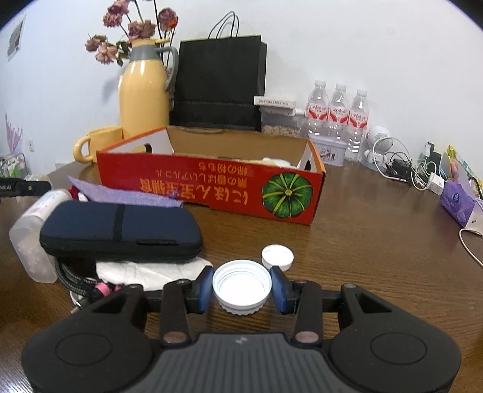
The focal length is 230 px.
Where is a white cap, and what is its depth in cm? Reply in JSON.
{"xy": [242, 287], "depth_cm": 12.4}
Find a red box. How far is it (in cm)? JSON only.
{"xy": [212, 186], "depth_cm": 27.2}
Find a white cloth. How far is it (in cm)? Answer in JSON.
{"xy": [145, 271], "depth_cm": 15.4}
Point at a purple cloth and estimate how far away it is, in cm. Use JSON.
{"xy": [121, 194], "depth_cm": 27.9}
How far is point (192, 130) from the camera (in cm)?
46.4
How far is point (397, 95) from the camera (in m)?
0.494
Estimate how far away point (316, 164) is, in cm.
28.9
